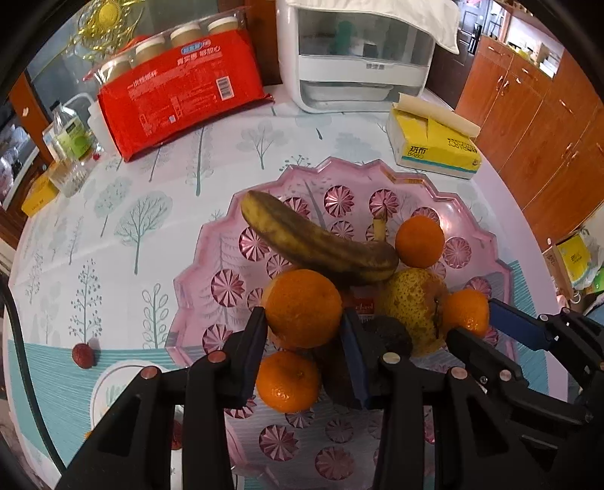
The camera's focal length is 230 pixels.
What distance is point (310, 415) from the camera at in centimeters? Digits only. 14.4
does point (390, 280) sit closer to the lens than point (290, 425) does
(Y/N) N.
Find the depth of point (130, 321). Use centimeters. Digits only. 19.6
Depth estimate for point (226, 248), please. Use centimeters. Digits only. 17.0
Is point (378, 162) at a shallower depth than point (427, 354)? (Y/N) N.
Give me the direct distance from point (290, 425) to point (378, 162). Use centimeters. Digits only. 22.6
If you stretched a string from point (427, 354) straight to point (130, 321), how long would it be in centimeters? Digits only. 28.4
